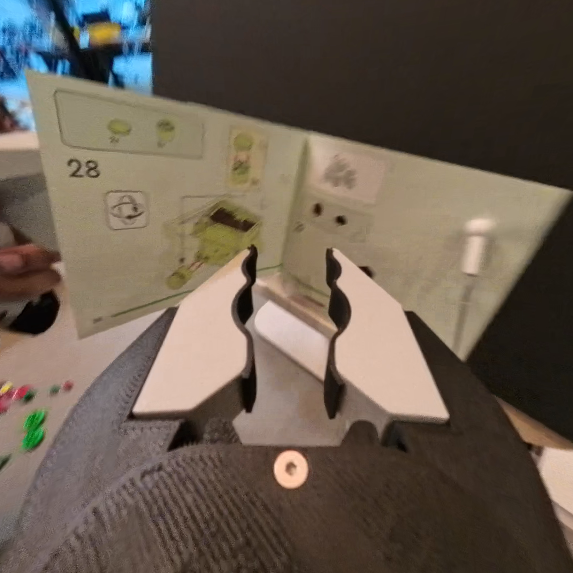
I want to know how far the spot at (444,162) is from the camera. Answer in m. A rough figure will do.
0.13
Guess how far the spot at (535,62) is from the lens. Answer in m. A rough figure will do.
0.10
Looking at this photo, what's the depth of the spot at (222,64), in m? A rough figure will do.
0.19
